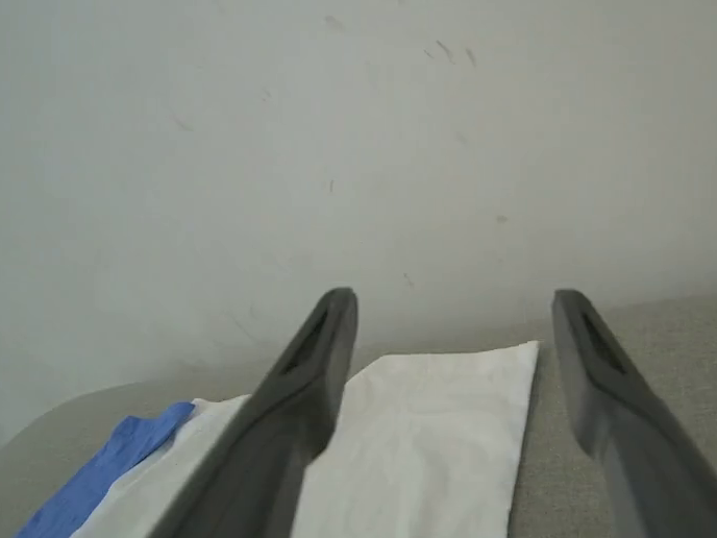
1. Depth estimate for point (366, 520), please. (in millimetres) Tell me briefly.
Point (366, 520) appears at a camera distance of 301mm.
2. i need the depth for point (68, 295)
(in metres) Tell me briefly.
Point (68, 295) is at a depth of 0.79m.
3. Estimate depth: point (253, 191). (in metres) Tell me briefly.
The estimated depth of point (253, 191) from the camera is 0.56m.
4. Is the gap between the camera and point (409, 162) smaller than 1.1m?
yes
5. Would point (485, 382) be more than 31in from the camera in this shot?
no
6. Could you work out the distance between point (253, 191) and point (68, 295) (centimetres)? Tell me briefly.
The real-world distance between point (253, 191) and point (68, 295) is approximately 39cm.
